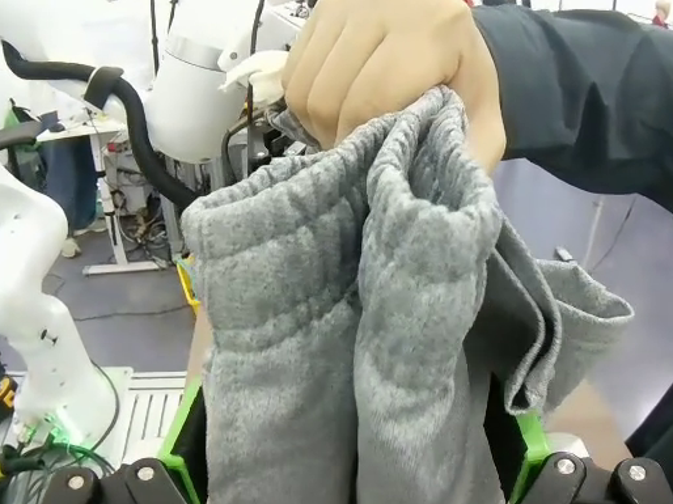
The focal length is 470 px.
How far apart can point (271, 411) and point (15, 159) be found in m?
3.029

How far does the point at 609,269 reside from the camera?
234.9 centimetres

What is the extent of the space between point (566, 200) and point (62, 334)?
10.639 ft

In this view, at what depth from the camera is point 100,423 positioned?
2.291 feet

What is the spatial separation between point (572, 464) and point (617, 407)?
1.876 m

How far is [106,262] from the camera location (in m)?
2.423

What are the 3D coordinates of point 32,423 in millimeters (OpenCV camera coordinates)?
(-514, 285, 646)

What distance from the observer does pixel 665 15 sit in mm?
2976

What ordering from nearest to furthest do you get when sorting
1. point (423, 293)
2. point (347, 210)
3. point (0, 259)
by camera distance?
1. point (423, 293)
2. point (347, 210)
3. point (0, 259)

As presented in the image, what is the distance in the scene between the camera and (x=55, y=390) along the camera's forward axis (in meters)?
0.629

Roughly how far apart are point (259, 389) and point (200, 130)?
14.17 inches

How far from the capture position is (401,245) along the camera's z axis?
88 millimetres

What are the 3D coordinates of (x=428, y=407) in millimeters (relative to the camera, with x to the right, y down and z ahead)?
(20, 33, 97)

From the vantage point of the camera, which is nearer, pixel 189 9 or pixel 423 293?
pixel 423 293

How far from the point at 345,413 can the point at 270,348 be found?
0.026m

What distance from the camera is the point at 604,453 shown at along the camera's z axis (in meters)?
0.514

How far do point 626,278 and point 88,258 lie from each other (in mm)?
3015

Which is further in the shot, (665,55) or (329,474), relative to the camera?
(665,55)

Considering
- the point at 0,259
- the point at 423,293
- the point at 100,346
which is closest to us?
the point at 423,293

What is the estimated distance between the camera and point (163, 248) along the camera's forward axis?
2422mm

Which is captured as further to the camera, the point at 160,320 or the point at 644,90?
the point at 160,320

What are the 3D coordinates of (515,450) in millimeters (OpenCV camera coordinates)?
(44, 50, 105)

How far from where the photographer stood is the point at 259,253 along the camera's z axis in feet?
0.330
